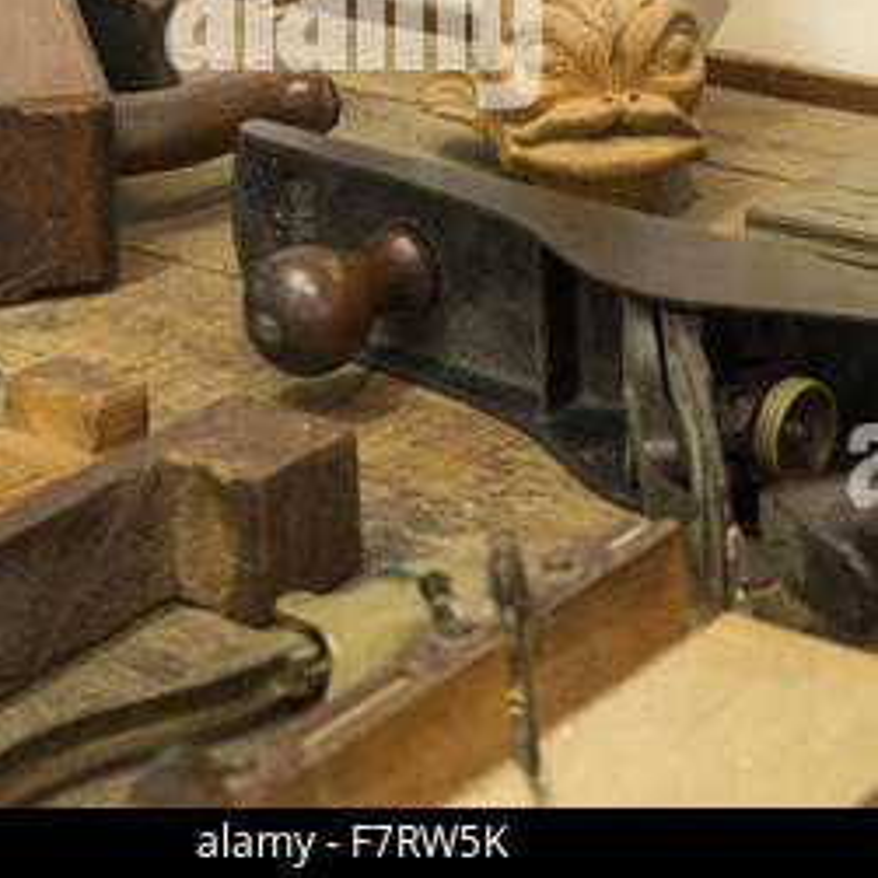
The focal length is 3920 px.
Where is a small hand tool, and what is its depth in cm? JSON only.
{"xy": [225, 694], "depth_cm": 97.7}
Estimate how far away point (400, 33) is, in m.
1.481
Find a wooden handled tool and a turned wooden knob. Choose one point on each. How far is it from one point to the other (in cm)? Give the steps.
Wooden handled tool: at (29, 85), depth ~ 121.8 cm
Turned wooden knob: at (337, 299), depth ~ 111.9 cm
Difference in the image plane ~ 11.3 cm
Depth difference = 121.8 - 111.9 = 9.9 cm
Distance = sqrt(difference in the image plane**2 + depth difference**2) = sqrt(11.3**2 + 9.9**2) = 15.0 cm
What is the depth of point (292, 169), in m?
1.178
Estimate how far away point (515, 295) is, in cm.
112.2
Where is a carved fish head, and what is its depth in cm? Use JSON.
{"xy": [606, 85], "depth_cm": 124.2}
